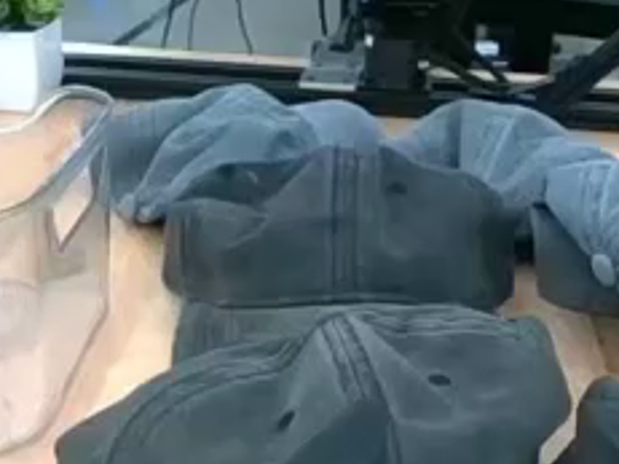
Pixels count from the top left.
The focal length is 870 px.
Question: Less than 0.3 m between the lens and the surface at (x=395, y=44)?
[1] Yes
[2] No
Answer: [2]

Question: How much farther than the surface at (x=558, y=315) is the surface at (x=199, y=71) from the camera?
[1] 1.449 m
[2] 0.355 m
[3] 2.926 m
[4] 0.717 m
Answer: [2]

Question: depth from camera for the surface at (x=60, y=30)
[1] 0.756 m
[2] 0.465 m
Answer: [1]

